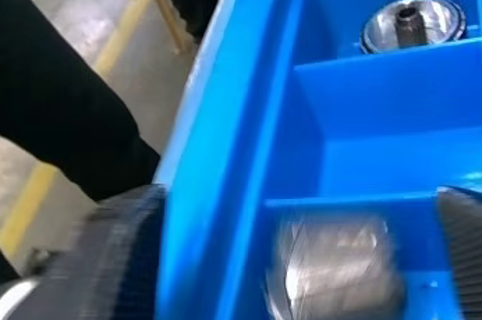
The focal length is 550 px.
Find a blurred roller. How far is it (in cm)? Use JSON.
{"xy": [339, 294], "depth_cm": 10.9}
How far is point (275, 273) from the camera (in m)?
0.12
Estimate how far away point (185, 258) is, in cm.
11.5
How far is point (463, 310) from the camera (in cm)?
8.9
